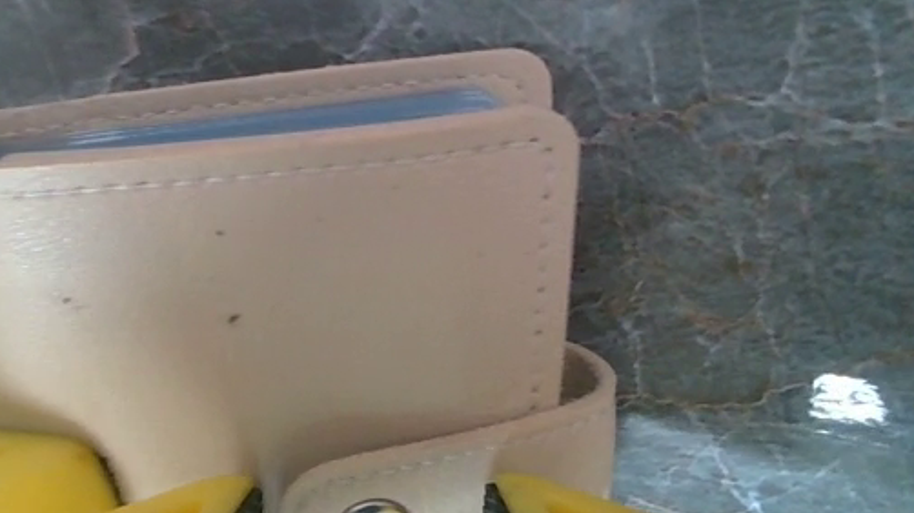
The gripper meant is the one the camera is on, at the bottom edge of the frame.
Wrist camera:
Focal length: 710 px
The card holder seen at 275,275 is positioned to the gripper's left.
